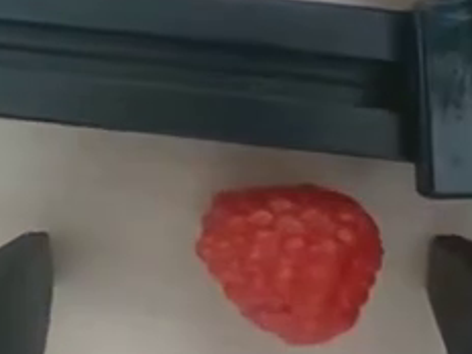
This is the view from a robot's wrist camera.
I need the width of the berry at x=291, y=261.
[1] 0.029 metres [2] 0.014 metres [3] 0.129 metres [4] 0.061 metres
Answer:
1
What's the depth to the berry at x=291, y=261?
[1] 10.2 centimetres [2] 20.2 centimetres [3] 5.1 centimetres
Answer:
1
